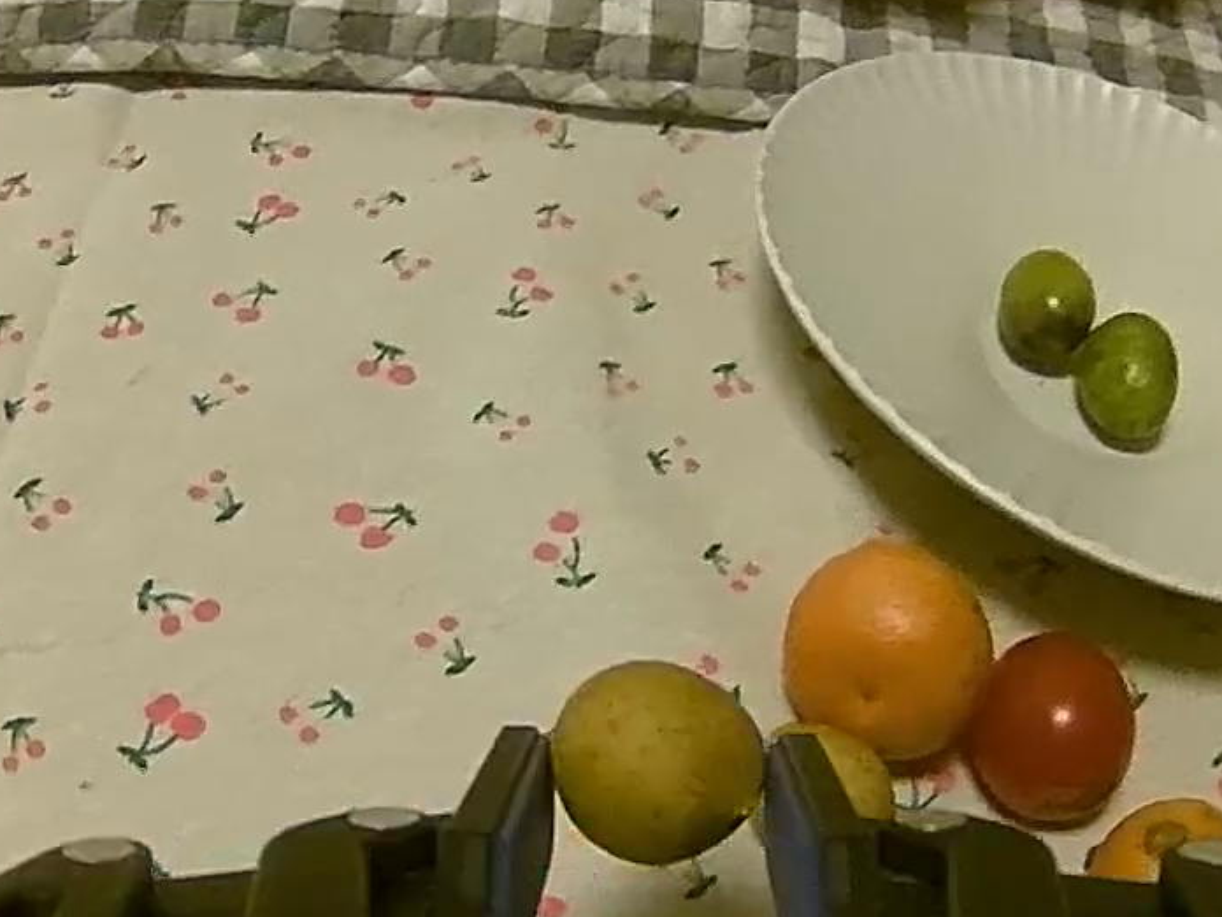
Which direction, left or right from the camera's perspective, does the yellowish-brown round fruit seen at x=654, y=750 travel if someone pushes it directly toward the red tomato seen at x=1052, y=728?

right

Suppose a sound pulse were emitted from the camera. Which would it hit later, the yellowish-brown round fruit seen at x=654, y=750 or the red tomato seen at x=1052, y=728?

the red tomato

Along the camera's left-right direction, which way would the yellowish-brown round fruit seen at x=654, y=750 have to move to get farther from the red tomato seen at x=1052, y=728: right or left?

left

